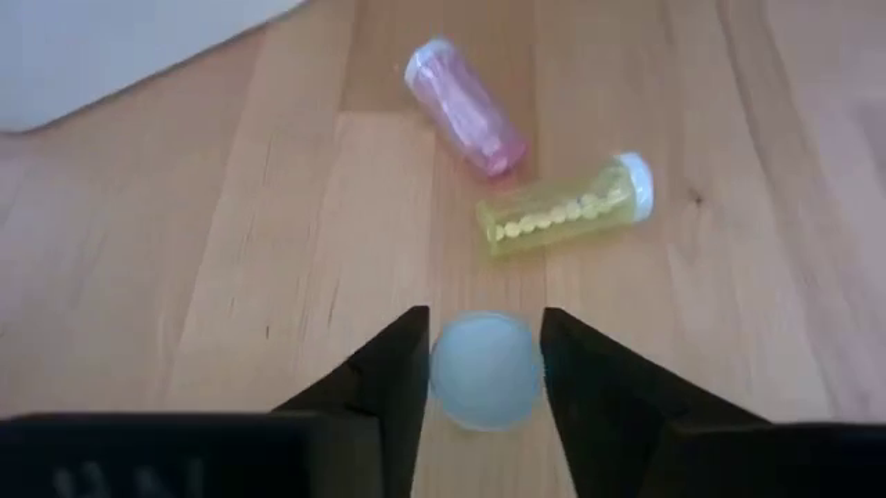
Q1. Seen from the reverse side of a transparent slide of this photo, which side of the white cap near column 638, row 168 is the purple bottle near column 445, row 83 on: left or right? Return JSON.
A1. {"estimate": "right"}

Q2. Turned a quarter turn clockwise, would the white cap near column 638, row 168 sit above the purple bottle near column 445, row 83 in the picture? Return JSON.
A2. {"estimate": "no"}

